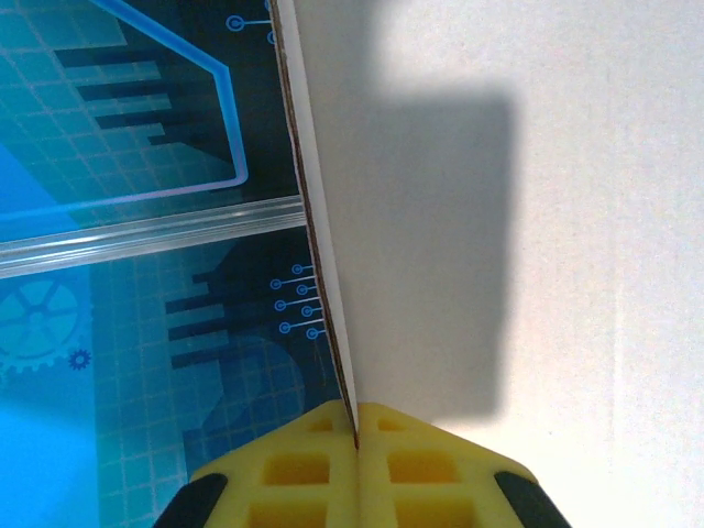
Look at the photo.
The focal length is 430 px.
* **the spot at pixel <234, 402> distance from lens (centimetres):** 61.4
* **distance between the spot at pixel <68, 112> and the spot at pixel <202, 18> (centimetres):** 19.2
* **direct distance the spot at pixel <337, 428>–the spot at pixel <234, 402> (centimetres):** 58.3
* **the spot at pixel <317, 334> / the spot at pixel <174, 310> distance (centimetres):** 22.2
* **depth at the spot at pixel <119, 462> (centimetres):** 57.0
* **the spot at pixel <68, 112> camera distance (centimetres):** 46.9
